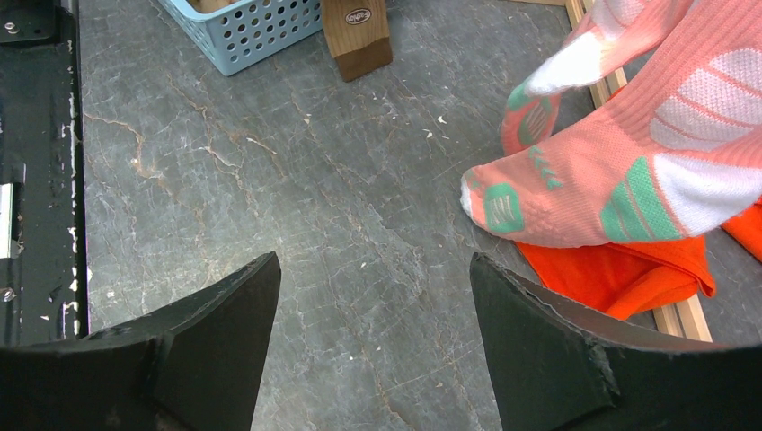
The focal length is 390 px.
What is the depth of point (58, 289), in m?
0.309
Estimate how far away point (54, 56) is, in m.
0.390
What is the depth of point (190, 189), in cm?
35.6
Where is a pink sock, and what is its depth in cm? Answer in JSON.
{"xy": [643, 175], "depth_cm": 22.0}
